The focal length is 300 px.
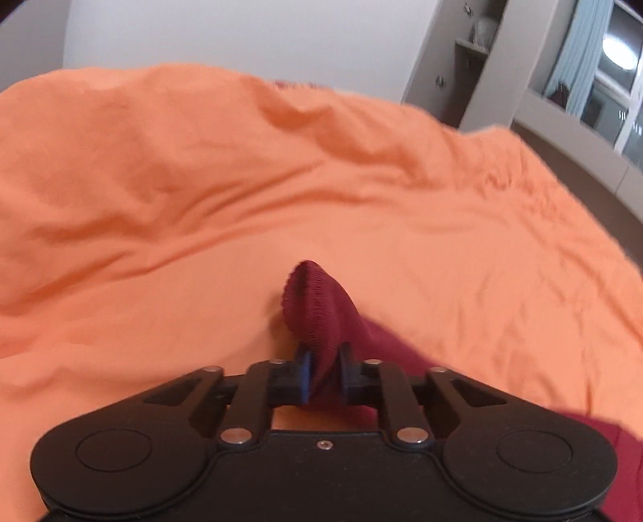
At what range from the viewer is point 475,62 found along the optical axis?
4.800ft

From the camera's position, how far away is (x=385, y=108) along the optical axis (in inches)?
17.65

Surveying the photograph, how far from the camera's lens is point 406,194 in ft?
1.561

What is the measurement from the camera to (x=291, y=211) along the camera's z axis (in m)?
0.310

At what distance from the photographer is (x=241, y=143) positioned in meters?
0.273

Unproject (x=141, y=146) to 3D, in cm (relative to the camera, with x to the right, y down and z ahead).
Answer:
(-15.6, -11.1, 20.2)

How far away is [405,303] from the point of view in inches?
11.06

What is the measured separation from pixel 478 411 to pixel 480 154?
81.9 cm

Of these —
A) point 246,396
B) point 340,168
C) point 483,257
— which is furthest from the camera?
point 483,257

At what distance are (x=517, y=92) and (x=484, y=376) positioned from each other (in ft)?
5.460

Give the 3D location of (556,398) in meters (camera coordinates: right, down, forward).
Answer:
(0.292, 0.154, 0.275)

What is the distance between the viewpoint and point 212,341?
0.581ft

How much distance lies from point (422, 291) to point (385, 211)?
14.0 centimetres

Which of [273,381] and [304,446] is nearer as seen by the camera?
[304,446]

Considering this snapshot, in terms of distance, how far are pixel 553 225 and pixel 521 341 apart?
2.018ft

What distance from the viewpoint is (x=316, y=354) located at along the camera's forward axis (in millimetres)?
126

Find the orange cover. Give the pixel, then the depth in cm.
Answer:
(281,180), 32.0 cm

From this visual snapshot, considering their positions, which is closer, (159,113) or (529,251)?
(159,113)
